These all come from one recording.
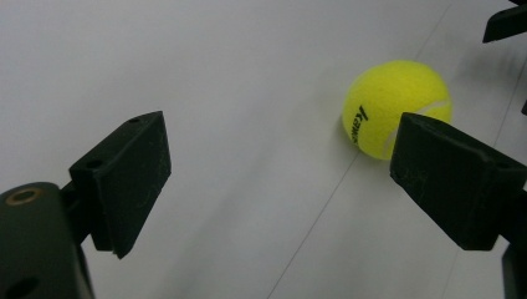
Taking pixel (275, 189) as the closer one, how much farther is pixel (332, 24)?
74 mm.
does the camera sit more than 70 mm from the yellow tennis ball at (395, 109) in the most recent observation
Yep.
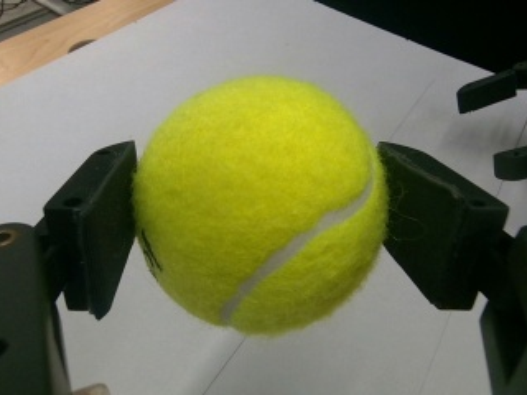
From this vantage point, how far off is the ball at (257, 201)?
76 mm.
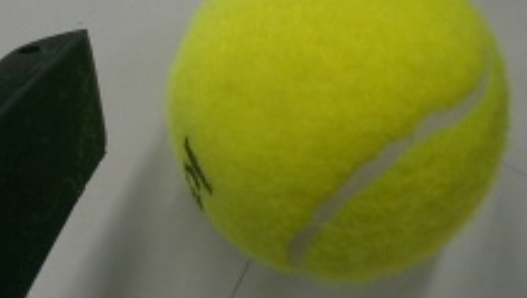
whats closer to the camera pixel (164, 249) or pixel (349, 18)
Pixel (349, 18).
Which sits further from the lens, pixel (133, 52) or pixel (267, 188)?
Pixel (133, 52).
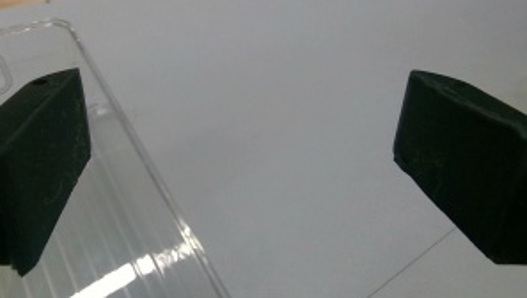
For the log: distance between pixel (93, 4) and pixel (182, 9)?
73 mm.
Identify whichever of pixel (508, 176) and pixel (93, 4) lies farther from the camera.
Pixel (93, 4).
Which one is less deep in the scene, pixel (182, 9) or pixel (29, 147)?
Pixel (29, 147).
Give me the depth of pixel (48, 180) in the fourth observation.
76 mm.
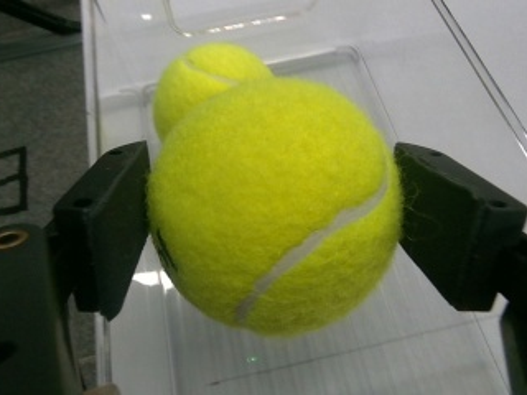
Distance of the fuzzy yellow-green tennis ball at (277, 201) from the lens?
75 mm.
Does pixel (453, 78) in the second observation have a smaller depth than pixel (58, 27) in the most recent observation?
Yep.
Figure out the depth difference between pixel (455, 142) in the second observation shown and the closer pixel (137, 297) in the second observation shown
130 mm.
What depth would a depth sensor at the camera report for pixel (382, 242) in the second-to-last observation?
250 mm.
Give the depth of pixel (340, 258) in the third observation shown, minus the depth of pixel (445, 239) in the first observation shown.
-101 mm.
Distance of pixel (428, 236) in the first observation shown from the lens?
186 mm.
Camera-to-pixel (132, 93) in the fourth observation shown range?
258 mm.
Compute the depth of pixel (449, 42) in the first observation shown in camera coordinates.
274 mm.
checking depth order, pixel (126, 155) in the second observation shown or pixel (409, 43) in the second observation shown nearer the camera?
Pixel (126, 155) in the second observation shown.
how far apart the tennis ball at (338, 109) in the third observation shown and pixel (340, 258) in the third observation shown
26 mm.
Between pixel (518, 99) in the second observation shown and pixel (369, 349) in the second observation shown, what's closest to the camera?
Pixel (369, 349) in the second observation shown.
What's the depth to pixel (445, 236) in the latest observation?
88 mm.
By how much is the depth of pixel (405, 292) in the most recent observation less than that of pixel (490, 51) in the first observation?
92 mm.
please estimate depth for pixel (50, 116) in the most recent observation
1050 mm.
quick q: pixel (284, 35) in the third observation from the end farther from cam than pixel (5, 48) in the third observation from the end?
Nope.
